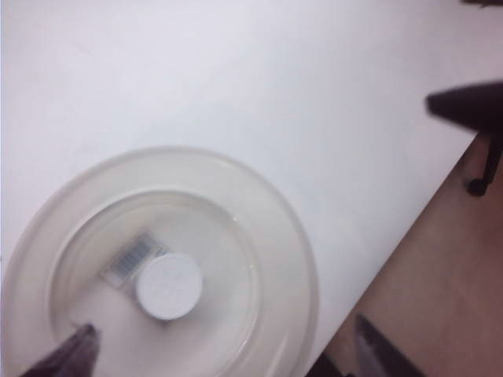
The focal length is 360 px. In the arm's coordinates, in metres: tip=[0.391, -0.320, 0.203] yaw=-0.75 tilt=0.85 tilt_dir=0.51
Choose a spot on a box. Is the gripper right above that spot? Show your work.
Box: pixel (299, 259)
Where the gripper would land: (176, 314)
Offset right in the image ≈ 0.103 m
Offset up in the image ≈ 0.039 m
Image right, in the arm's axes = (cos(yaw), sin(yaw)) = (cos(-0.75), sin(-0.75)) = (0.732, -0.682)
Image up, in the arm's axes = (-sin(yaw), cos(yaw)) = (0.682, 0.732)
Move = offset right × image right + offset up × image up = 0.103 × (0.732, -0.682) + 0.039 × (0.682, 0.732) = (0.102, -0.042) m
Target = tip + move = (0.391, -0.320) + (0.102, -0.042) = (0.493, -0.362) m
Length of the move = √(0.102² + (-0.042)²) = 0.110 m
Lined up (within 0.02 m)? 0.110 ≥ 0.02, so no
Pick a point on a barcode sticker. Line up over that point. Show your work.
Barcode sticker: pixel (126, 264)
Where the gripper would land: (176, 314)
Offset right in the image ≈ -0.027 m
Offset up in the image ≈ 0.029 m
Image right, in the arm's axes = (cos(yaw), sin(yaw)) = (cos(-0.75), sin(-0.75)) = (0.732, -0.682)
Image up, in the arm's axes = (-sin(yaw), cos(yaw)) = (0.682, 0.732)
Move = offset right × image right + offset up × image up = -0.027 × (0.732, -0.682) + 0.029 × (0.682, 0.732) = (0.000, 0.040) m
Target = tip + move = (0.391, -0.320) + (0.000, 0.040) = (0.391, -0.280) m
Length of the move = √(0.000² + 0.040²) = 0.040 m
Lined up before moving (within 0.02 m)? 0.040 ≥ 0.02, so no
